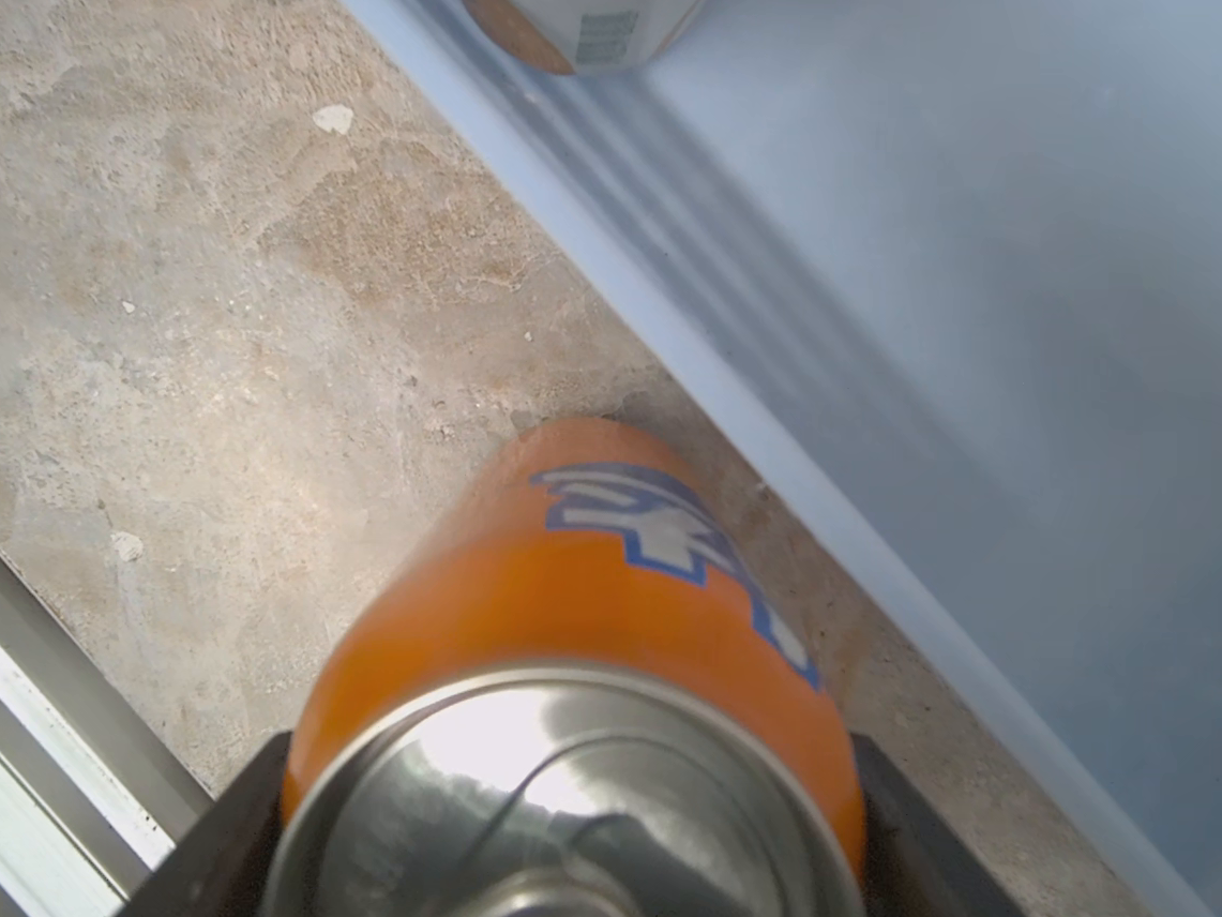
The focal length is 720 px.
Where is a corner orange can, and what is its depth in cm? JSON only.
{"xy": [576, 777], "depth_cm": 6.7}
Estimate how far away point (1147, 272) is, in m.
0.17
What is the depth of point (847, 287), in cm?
17.5
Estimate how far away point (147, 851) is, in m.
0.18
